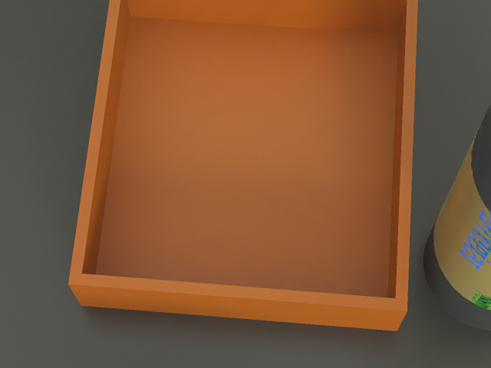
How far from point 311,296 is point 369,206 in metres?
0.08

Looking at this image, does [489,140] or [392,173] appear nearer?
[489,140]

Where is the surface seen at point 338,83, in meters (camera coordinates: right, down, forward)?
(0.055, -0.060, 0.662)

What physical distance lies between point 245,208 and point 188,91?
81 mm

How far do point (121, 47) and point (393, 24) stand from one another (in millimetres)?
162

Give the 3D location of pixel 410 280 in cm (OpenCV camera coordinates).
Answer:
(9.2, 5.4, 62.2)

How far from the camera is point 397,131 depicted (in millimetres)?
635

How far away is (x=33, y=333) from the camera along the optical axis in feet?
2.01

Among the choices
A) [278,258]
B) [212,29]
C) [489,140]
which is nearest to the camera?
[489,140]

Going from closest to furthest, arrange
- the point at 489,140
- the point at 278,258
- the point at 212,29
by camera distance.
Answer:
the point at 489,140, the point at 278,258, the point at 212,29

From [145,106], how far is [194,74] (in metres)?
0.04

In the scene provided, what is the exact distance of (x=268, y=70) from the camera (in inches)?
26.20

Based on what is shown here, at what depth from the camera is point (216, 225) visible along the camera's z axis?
0.63 metres

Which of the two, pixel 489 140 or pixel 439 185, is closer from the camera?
pixel 489 140

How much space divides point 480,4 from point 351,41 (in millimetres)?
85

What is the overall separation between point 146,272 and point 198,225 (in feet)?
0.13

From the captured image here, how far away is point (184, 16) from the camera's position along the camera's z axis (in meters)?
0.67

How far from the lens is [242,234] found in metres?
0.63

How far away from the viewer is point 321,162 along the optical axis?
2.114 feet

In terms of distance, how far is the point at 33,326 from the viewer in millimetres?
615

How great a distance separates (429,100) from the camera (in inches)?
26.02

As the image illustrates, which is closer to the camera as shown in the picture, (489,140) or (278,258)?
(489,140)

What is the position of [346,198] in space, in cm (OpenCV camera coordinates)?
(5.8, 0.8, 63.7)
